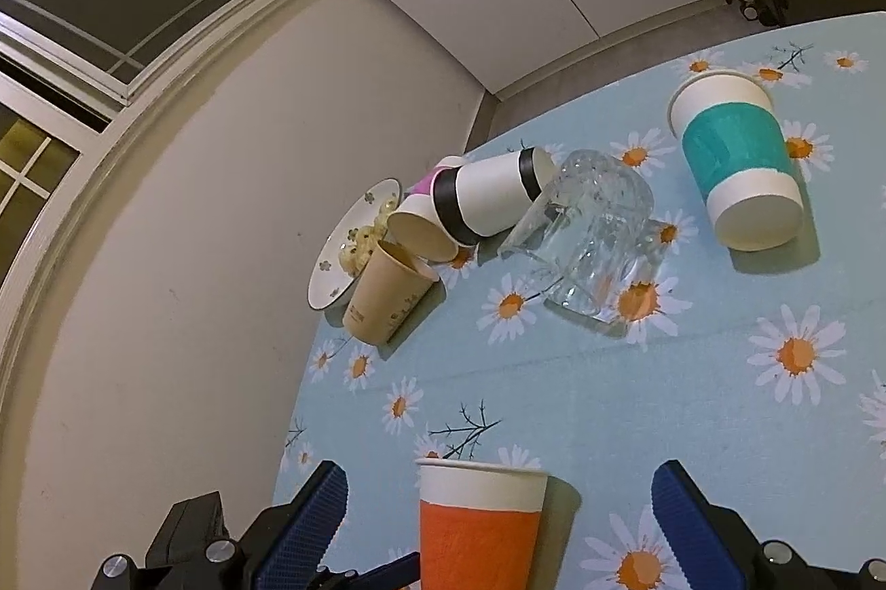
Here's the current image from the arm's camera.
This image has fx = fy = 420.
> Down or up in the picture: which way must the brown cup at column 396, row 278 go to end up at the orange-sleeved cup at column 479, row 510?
down
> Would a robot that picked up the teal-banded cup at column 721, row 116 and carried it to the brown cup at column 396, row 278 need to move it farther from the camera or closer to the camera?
farther
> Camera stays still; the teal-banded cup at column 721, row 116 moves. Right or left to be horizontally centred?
left
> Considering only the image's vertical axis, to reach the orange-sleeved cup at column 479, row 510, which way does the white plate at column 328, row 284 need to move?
down
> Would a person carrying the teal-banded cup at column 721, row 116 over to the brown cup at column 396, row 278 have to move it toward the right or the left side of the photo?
left
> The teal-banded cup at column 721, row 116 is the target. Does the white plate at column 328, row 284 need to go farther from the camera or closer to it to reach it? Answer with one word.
closer
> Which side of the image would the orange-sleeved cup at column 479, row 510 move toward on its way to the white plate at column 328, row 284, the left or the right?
left
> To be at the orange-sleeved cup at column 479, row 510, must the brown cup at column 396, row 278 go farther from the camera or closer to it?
closer
